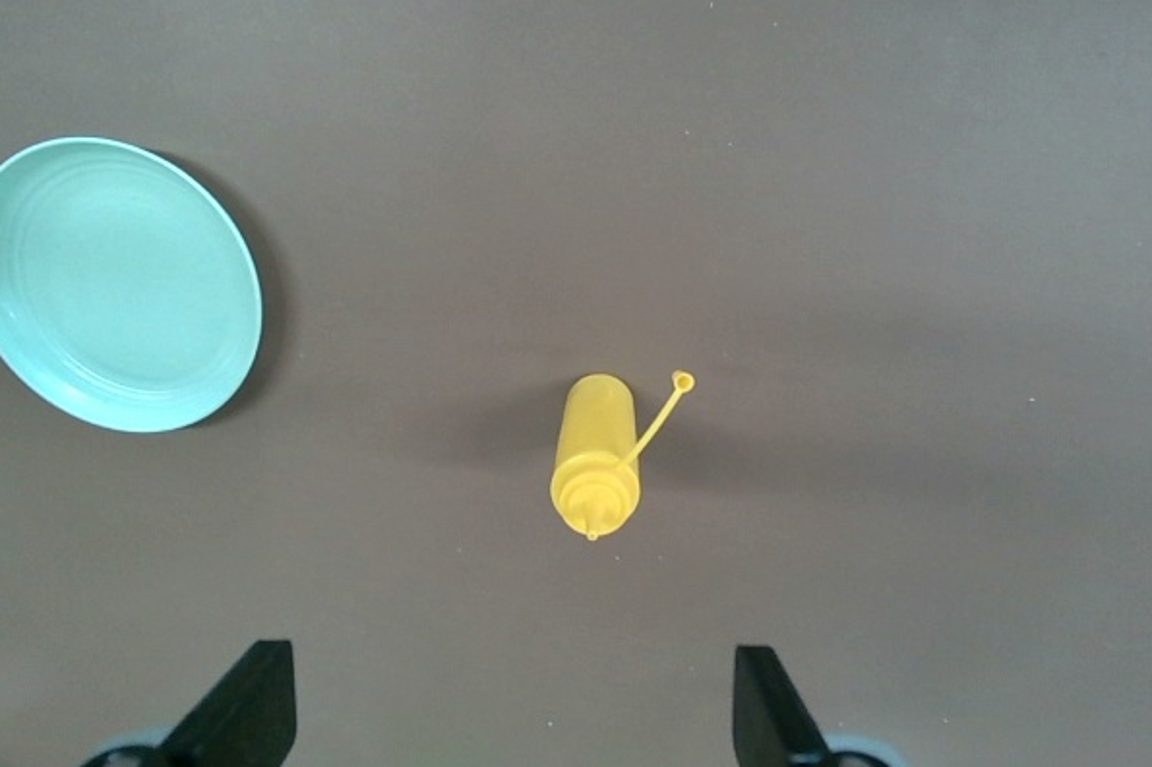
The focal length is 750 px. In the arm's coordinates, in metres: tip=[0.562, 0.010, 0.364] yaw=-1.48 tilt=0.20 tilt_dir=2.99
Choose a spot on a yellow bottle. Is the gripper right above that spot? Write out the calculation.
Yellow bottle: pixel (593, 490)
Where the gripper would land: (573, 314)
Gap right in the picture ≈ 0.015 m
Gap up in the picture ≈ -0.059 m
Picture right, in the arm's axes = (cos(yaw), sin(yaw)) = (cos(-1.48), sin(-1.48)) = (0.091, -0.996)
Picture up, in the arm's axes = (-sin(yaw), cos(yaw)) = (0.996, 0.091)
Move = gap right * picture right + gap up * picture up = 0.015 * (0.091, -0.996) + (-0.059) * (0.996, 0.091) = (-0.057, -0.020) m
New position = tip + move = (0.562, 0.010) + (-0.057, -0.020) = (0.505, -0.010) m
Length of the move = sqrt((-0.057)^2 + (-0.020)^2) = 0.060 m
Lined up (within 0.02 m)? 0.060 >= 0.02, so no
